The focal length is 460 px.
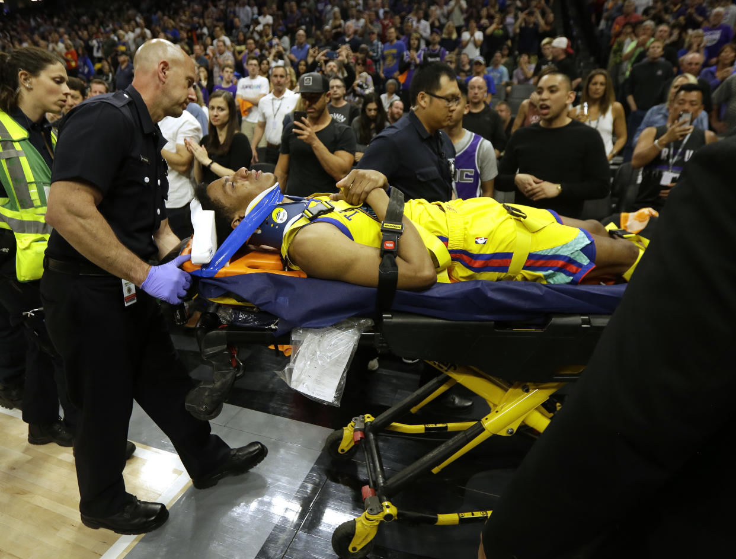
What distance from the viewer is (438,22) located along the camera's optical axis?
11.1 m

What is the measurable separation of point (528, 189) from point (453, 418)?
163 cm

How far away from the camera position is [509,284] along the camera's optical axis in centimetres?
186

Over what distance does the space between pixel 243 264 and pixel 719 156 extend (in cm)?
177

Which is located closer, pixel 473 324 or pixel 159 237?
pixel 473 324

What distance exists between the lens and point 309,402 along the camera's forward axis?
3105mm

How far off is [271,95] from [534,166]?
336 centimetres

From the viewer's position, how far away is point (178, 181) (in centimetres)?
418

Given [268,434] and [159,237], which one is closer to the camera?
[159,237]

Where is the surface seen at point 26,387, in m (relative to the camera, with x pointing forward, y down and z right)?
(2.69, 0.63, -1.98)

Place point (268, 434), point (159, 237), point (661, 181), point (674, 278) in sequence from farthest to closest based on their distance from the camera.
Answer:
point (661, 181), point (268, 434), point (159, 237), point (674, 278)

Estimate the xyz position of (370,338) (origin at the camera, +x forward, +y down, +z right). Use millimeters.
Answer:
(1829, 232, 11)

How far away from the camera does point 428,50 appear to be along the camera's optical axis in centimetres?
914

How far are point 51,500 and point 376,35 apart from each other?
10.3 m

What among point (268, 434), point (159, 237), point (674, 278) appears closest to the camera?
point (674, 278)

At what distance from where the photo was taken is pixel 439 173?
2795 mm

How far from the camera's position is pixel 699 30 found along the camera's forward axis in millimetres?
6652

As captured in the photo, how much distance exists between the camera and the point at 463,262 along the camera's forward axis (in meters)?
2.18

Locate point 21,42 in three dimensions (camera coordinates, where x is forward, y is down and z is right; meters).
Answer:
(14.91, -7.61, -11.17)

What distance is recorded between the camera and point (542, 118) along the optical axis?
3.36 metres

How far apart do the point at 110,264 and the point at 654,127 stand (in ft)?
12.3

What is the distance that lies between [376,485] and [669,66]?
676cm
